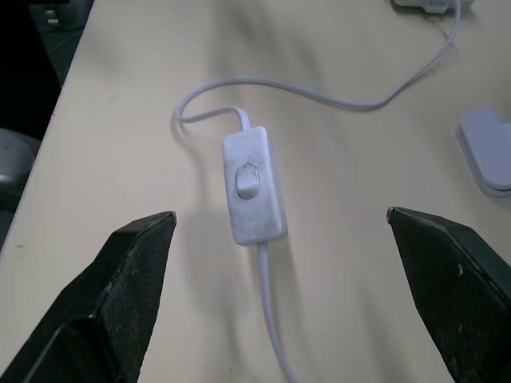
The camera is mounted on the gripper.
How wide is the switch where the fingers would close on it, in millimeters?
My estimate is 12 millimeters.
